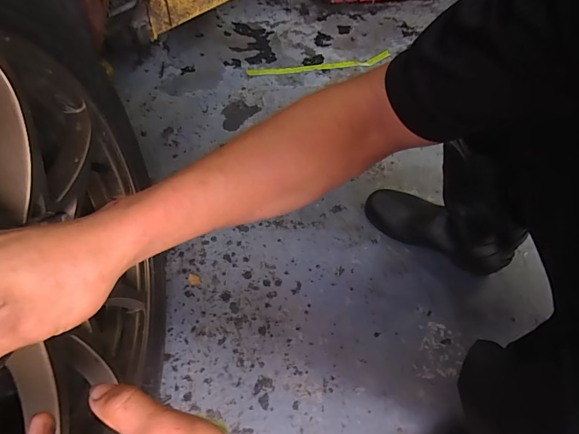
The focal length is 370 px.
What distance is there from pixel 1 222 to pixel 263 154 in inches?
7.61

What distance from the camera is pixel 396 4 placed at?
1081mm

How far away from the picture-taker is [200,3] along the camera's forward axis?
0.809m

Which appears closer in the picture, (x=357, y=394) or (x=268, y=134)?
(x=268, y=134)

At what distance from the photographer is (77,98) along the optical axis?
16.12 inches

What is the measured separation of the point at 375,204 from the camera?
0.653 meters

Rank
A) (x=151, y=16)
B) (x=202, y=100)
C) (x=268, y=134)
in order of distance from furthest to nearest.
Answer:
1. (x=202, y=100)
2. (x=151, y=16)
3. (x=268, y=134)

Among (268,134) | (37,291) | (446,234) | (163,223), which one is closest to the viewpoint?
(37,291)

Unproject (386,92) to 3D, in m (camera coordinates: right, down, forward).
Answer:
(0.076, -0.098, 0.290)

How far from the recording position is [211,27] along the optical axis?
100.6 cm

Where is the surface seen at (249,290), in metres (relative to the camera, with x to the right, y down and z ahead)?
(-0.071, 0.131, 0.651)

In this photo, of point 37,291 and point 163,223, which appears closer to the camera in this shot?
point 37,291

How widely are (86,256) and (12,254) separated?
1.48 inches

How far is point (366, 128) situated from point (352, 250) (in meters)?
0.413

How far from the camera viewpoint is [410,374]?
58.6cm

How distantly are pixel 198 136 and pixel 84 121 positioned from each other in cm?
42.0

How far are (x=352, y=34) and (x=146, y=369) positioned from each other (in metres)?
0.953

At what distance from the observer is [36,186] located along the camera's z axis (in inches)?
12.78

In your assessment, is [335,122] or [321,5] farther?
[321,5]

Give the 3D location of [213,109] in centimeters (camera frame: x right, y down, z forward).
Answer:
(-18.1, -25.5, 86.8)

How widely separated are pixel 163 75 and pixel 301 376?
0.774m

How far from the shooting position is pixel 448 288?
25.82 inches

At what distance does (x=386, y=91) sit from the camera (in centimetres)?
29.0
